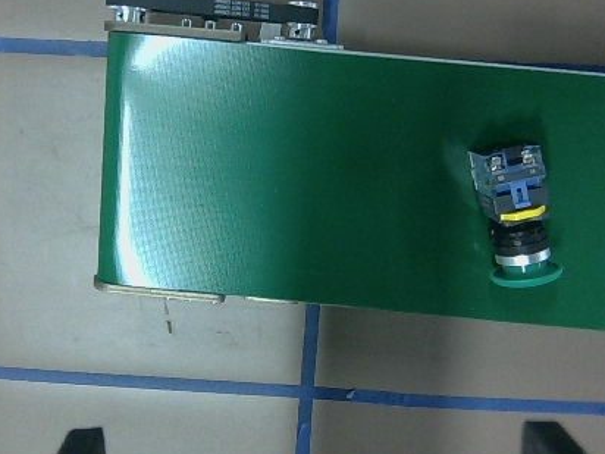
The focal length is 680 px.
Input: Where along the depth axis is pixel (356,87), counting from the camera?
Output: about 38.8 centimeters
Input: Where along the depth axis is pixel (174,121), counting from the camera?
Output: about 38.8 centimeters
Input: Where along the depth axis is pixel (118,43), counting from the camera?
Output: about 37.7 centimeters
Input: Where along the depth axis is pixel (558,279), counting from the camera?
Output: about 41.7 centimeters
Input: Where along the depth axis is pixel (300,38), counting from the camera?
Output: about 40.9 centimeters
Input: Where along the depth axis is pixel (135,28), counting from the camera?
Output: about 37.5 centimeters
